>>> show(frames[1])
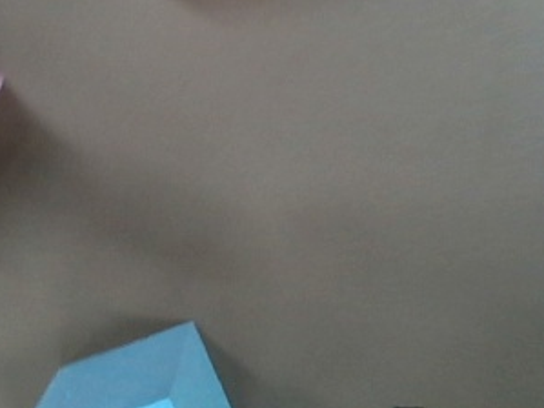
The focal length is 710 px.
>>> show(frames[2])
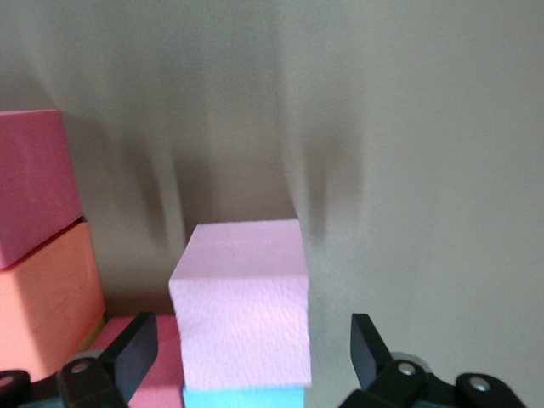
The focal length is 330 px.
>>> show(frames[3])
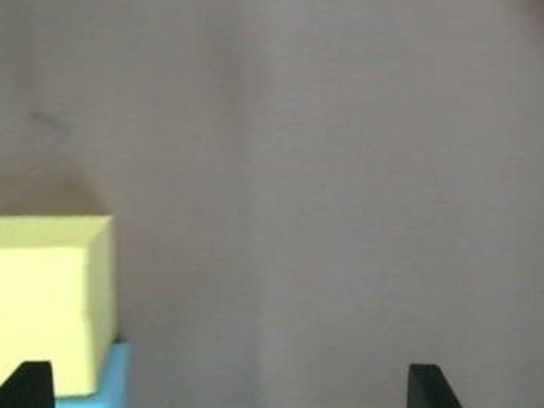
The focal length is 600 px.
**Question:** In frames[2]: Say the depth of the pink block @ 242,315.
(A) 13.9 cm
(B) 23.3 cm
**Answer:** (A) 13.9 cm

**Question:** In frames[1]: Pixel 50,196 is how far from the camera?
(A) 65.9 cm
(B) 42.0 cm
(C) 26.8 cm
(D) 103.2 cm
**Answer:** (C) 26.8 cm

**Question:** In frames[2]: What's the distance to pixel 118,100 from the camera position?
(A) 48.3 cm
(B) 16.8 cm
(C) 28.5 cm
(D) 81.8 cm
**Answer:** (B) 16.8 cm

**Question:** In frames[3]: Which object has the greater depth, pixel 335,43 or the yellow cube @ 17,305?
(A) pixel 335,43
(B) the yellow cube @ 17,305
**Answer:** (A) pixel 335,43

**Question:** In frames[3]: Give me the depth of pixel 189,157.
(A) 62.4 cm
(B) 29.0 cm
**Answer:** (B) 29.0 cm

